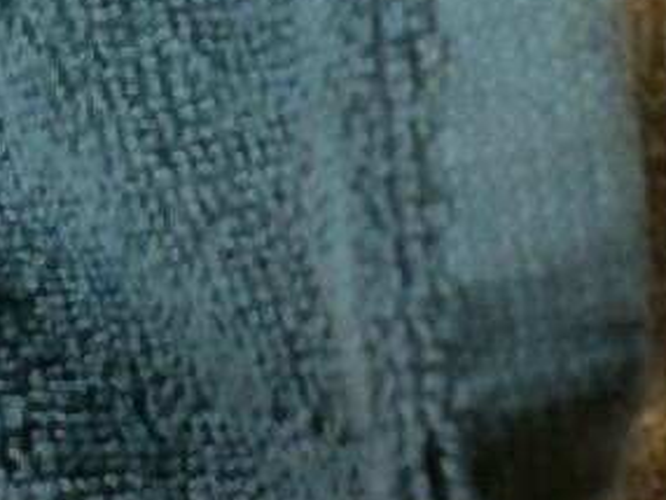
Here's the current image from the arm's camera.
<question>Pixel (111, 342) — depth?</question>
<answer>14.5 cm</answer>
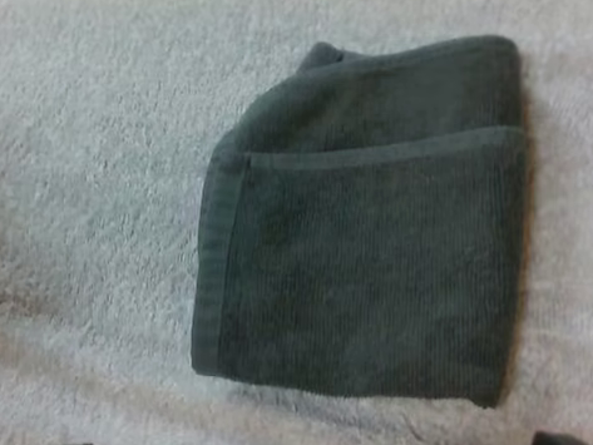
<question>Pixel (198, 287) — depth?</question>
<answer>39.7 cm</answer>
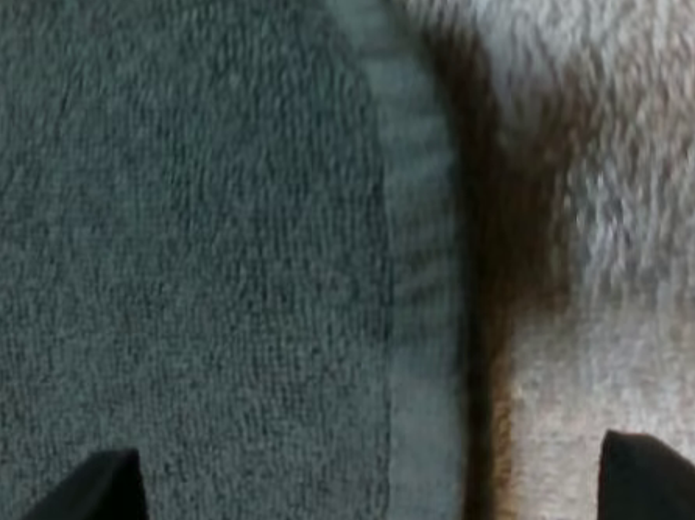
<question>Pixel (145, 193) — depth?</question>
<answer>19.5 cm</answer>
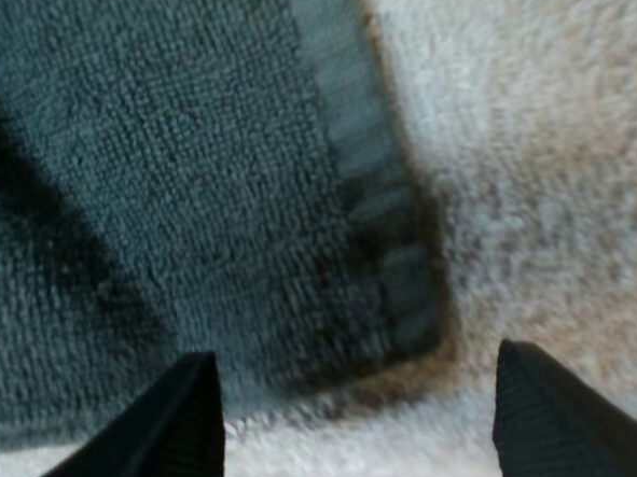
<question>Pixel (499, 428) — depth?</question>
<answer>12.5 cm</answer>
